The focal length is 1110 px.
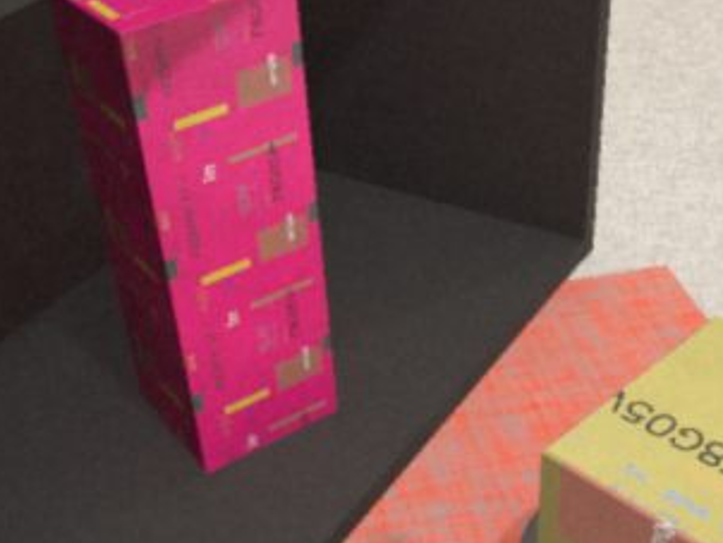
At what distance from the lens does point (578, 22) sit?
0.590m

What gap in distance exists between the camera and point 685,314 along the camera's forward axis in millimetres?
619

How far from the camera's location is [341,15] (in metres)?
0.673

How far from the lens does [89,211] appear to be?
2.123ft

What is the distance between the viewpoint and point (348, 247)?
2.199 ft

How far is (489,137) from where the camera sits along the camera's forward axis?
65.9 cm

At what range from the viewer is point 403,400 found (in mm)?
553

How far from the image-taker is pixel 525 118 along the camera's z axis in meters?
0.638

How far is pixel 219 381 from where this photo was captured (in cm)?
49.5
